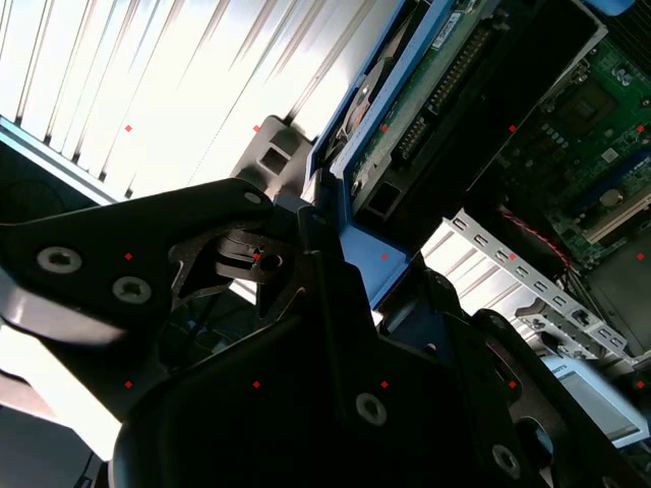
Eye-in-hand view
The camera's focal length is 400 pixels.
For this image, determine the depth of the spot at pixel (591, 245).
17.9 inches
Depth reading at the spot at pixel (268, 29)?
16.1 inches
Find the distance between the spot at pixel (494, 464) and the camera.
2.7 inches
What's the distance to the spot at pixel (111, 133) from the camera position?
19.6 inches
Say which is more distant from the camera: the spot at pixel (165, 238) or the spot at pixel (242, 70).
the spot at pixel (242, 70)
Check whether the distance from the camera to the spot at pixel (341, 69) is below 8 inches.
no
